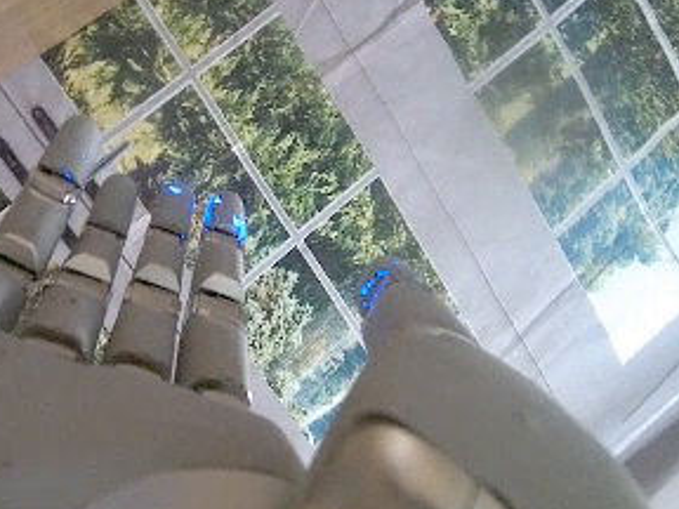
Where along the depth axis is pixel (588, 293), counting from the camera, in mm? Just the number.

735

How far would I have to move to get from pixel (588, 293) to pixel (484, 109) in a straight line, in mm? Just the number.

252

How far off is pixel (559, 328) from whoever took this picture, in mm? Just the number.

723

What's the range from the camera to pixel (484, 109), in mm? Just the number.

655

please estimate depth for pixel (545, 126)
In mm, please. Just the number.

690

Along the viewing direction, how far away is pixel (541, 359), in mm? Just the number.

716

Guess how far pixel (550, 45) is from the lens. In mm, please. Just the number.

686

